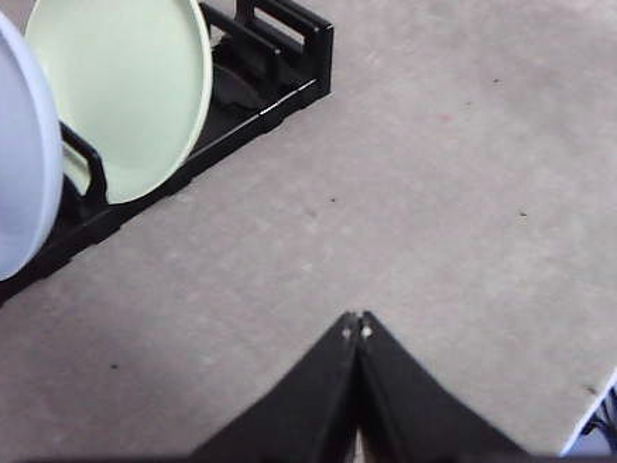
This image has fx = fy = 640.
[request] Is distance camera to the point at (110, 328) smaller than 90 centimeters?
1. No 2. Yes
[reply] 2
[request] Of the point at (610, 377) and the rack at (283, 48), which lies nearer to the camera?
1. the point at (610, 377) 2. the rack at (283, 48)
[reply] 1
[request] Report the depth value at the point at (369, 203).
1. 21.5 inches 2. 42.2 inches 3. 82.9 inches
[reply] 1
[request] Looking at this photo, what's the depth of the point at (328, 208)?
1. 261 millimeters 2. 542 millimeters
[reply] 2
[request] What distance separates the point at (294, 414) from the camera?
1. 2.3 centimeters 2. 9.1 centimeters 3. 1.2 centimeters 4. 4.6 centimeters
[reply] 2
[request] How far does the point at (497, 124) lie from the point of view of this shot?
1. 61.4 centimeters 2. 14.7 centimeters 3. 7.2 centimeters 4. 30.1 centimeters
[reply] 1
